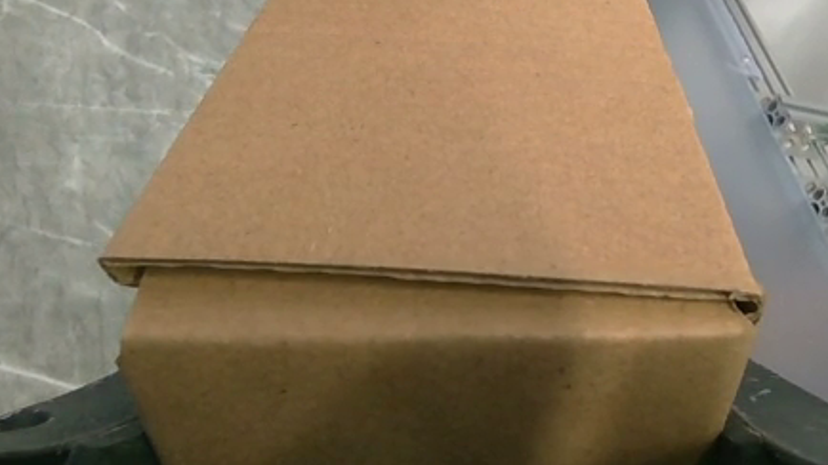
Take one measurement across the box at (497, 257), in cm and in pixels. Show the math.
Physical size ≈ 6.1 cm
Edges: (172, 149), (749, 341)
Apparent size = √((749 - 172)² + (341 - 149)²) = 608 px
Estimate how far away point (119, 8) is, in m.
0.503
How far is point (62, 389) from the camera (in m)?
0.360
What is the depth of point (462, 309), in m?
0.066
